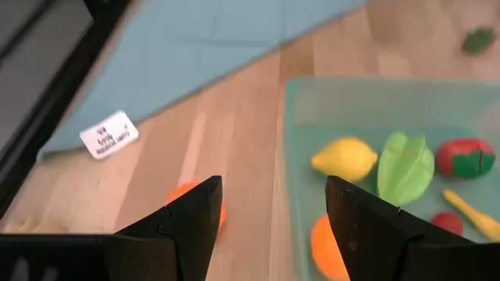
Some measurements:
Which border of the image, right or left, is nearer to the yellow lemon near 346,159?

right

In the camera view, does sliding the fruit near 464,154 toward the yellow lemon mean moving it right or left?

left

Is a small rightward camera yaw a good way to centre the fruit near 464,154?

yes

